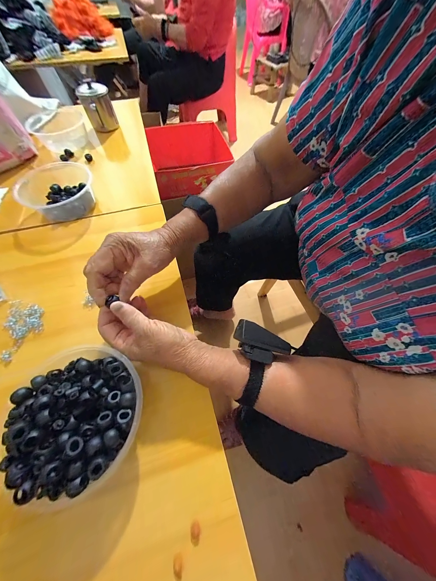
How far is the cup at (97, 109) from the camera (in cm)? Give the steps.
Opposite edges: (85, 80), (112, 132)
Real size: about 16.8 cm
Size in pixels = sqrt((112 - 85)^2 + (132 - 80)^2) = 59 px
Focal length: about 200 px
Depth = focal length * real size / size in pixels = 200 * 16.8 / 59 = 56.9 cm
